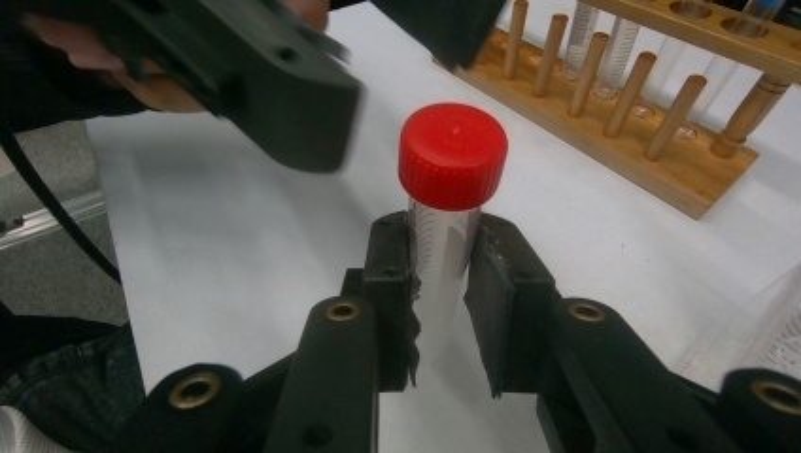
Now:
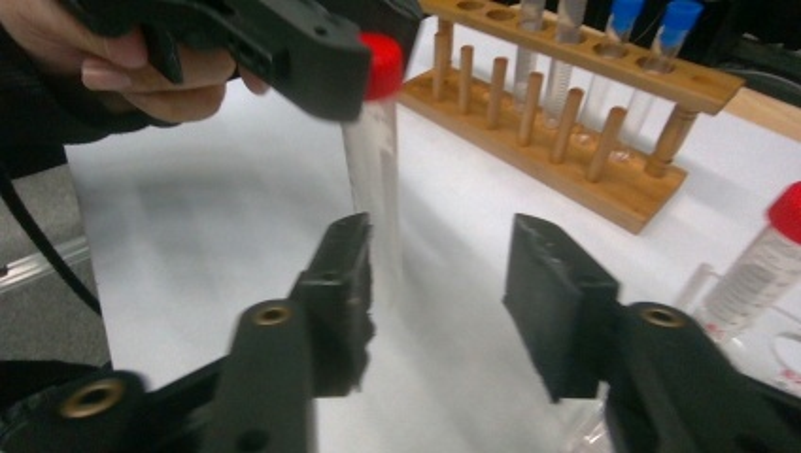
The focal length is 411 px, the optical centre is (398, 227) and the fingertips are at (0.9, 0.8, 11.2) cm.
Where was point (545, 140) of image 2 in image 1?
[598, 111]
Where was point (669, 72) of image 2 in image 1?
[762, 36]
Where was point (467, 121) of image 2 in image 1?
[511, 87]
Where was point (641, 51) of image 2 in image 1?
[728, 12]
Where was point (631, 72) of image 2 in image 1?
[715, 35]
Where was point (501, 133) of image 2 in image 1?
[550, 101]
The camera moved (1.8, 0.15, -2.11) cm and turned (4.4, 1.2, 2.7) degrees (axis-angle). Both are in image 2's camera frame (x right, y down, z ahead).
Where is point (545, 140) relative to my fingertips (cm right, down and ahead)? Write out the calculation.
Match in image 1: (598, 111)
Lens distortion: small
Without the rotation = (598, 111) rotated by (-4.4, -1.2, -2.7) degrees = (579, 137)
Shift in x = 579 - 545 = 34 px
Pixels from centre = 579 - 398 = 181 px
Depth = (focal length · move right - pixels from centre · move ahead) / shift = (411 · 1.8 - 181 · (-2.11)) / 34 = (739.8 - (-381.91)) / 34 = 1121.71 / 34 = 33.0 cm
Right of the camera = (x - centre x) · depth / focal length = (545 - 398) · 33.0 / 411 = 11.8 cm
Down from the camera = (y - centre y) · depth / focal length = (140 - 227) · 33.0 / 411 = -7.0 cm
From the fingertips = (right, down, depth) - fingertips = (11.8, -7.0, 33.0) - (0.9, 0.8, 11.2) = (10.9, -7.8, 21.8) cm
Between the fingers? no
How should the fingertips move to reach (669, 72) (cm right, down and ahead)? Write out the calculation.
Match in image 1: (762, 36)
Lens distortion: small
Without the rotation = (762, 36) rotated by (-4.4, -1.2, -2.7) degrees = (727, 60)
Shift in x = 727 - 669 = 58 px
Pixels from centre = 727 - 398 = 329 px
Depth = (focal length · move right - pixels from centre · move ahead) / shift = (411 · 1.8 - 329 · (-2.11)) / 58 = (739.8 - (-694.19)) / 58 = 1433.99 / 58 = 24.7 cm
Right of the camera ≈ 16.5 cm
Down from the camera ≈ -9.4 cm
From the fingertips = (right, down, depth) - fingertips = (16.5, -9.4, 24.7) - (0.9, 0.8, 11.2) = (15.6, -10.2, 13.5) cm
Between the fingers? no
